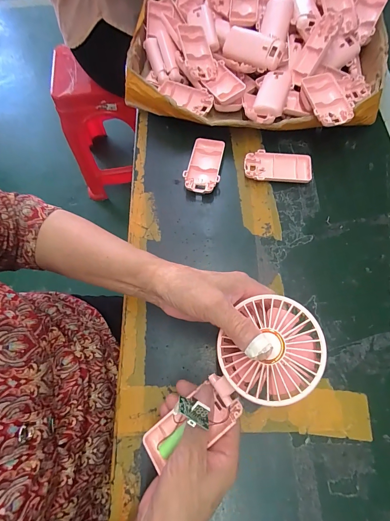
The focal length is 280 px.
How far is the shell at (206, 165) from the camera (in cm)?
41.8
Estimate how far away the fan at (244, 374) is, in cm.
25.0
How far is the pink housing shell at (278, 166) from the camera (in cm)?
41.2
